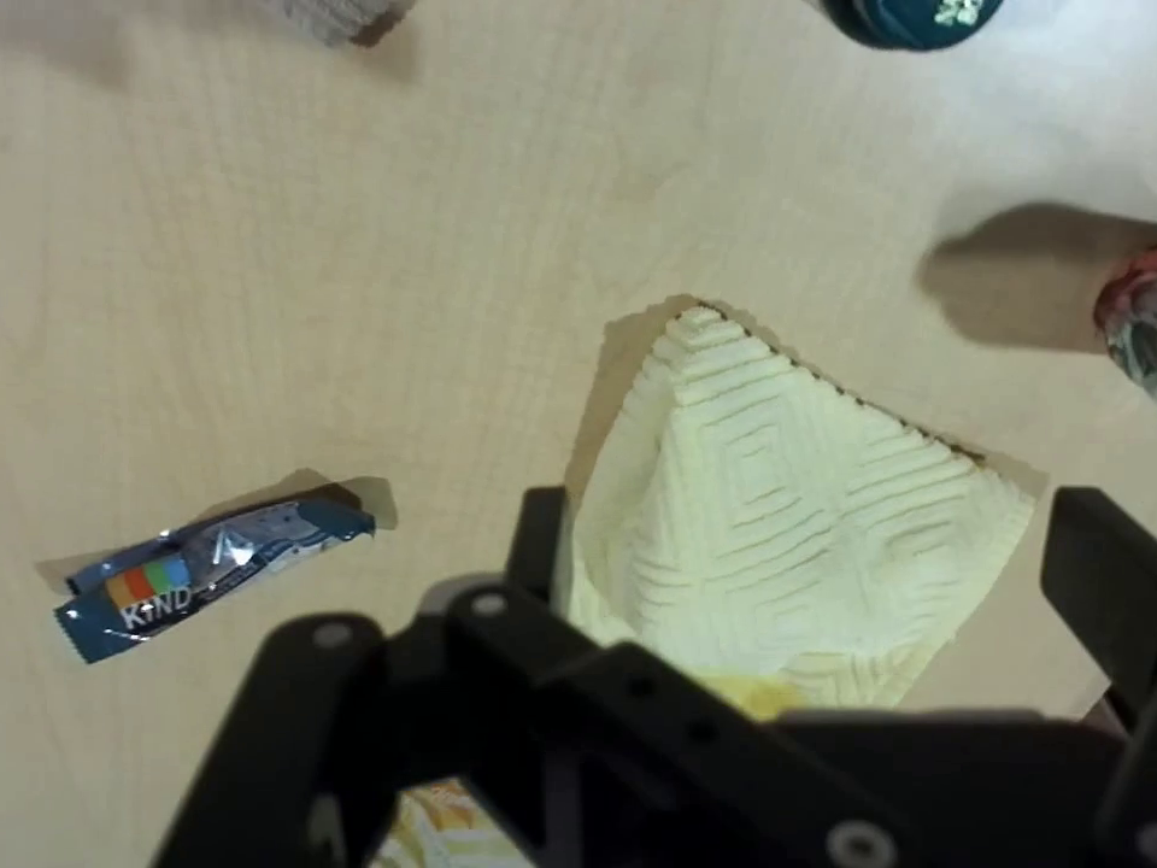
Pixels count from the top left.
the snack bar @ [215, 567] long side:
6 in
